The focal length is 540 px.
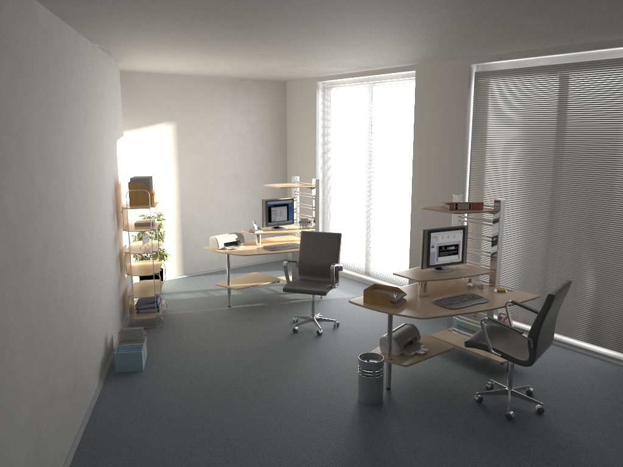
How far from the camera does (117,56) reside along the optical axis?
5888 millimetres

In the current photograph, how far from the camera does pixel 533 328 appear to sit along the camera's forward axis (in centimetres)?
397

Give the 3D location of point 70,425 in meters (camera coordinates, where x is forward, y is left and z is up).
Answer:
(3.76, 1.68, -1.34)

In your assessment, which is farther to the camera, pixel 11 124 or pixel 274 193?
pixel 274 193

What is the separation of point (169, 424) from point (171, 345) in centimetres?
160

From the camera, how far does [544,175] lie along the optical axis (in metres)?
5.60

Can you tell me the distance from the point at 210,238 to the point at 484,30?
400 centimetres

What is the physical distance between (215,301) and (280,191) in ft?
8.95

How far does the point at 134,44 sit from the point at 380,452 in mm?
4113

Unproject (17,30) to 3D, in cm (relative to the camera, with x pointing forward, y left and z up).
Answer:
(300, 163, 113)

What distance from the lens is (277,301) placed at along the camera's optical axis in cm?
704

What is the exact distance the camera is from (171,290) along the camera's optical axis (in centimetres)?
756

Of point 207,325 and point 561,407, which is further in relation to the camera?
point 207,325

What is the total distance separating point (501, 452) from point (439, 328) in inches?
94.7

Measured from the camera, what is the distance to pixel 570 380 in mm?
4824

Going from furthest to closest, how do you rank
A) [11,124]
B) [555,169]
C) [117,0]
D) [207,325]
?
[207,325] → [555,169] → [117,0] → [11,124]

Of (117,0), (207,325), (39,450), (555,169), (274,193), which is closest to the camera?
(39,450)

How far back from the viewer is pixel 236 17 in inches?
152

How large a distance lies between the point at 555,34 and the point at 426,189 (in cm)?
258

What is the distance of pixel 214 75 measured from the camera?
793cm

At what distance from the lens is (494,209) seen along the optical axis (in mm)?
5018

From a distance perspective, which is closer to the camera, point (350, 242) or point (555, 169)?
point (555, 169)

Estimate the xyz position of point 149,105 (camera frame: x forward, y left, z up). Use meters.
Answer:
(7.56, 2.27, 1.79)
